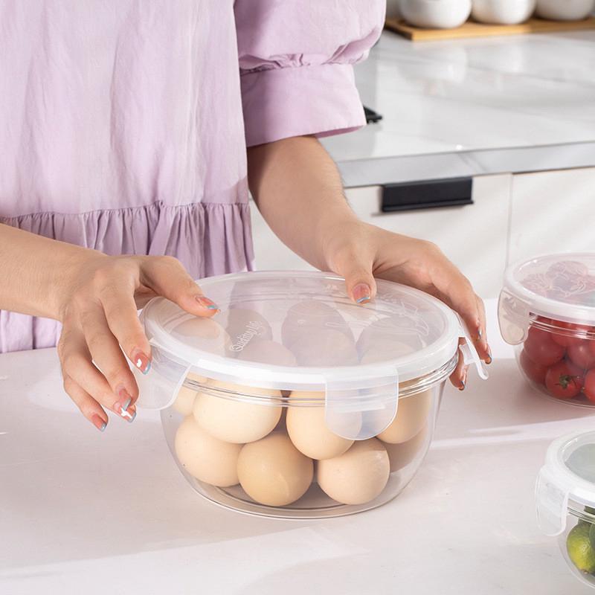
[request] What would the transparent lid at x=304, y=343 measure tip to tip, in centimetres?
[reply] 19.9cm.
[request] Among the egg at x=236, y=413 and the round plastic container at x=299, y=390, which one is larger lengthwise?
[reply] The round plastic container.
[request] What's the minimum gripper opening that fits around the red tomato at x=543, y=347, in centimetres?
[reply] 2.8cm.
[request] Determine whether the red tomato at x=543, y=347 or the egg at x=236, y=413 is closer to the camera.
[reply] The egg.
